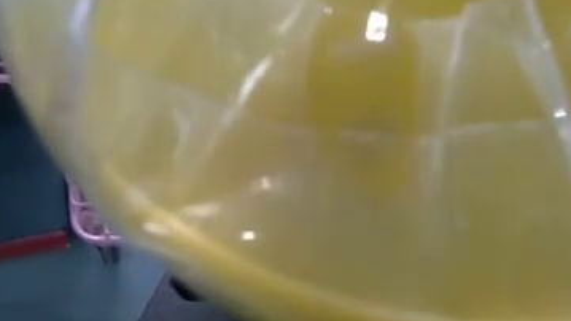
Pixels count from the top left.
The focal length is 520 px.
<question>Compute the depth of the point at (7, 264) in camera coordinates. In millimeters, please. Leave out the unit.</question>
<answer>1024</answer>
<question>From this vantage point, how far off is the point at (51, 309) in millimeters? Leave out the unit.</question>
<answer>1008</answer>
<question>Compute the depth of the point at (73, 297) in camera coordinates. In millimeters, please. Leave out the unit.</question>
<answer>1019</answer>
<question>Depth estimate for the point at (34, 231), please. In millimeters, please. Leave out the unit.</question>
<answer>952</answer>
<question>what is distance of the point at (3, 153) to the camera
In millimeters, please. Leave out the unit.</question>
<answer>990</answer>
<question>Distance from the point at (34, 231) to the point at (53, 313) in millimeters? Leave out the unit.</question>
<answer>171</answer>
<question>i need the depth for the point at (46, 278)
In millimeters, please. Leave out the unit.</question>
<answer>1024</answer>
